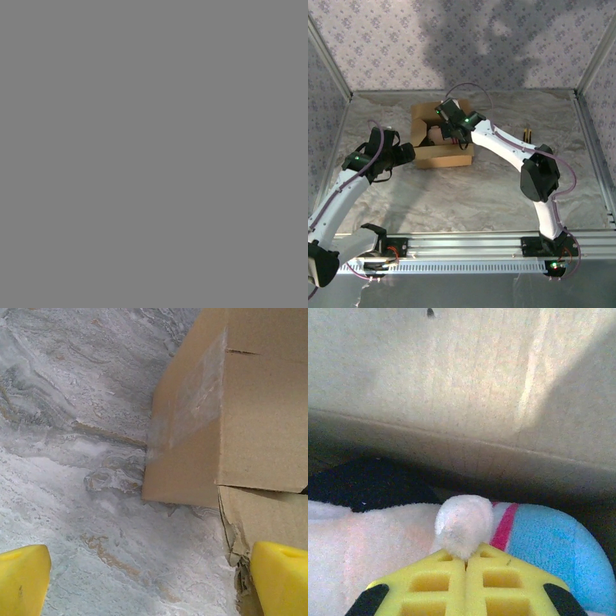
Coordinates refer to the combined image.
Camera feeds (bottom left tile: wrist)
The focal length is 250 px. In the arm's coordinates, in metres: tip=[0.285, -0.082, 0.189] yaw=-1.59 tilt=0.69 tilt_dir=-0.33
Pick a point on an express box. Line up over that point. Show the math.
Express box: pixel (258, 404)
Going straight down, the gripper lands at: (107, 529)
Error right in the image ≈ 0.055 m
Error up in the image ≈ 0.067 m
Image right, in the arm's axes = (cos(yaw), sin(yaw)) = (cos(-1.59), sin(-1.59)) = (-0.019, -1.000)
Image up, in the arm's axes = (-sin(yaw), cos(yaw)) = (1.000, -0.019)
Move = error right × image right + error up × image up = 0.055 × (-0.019, -1.000) + 0.067 × (1.000, -0.019) = (0.066, -0.056) m
Goal = tip + move = (0.285, -0.082) + (0.066, -0.056) = (0.351, -0.138) m
Distance to move = √(0.066² + (-0.056)²) = 0.087 m
Already lined up (within 0.02 m)? 0.087 ≥ 0.02, so no
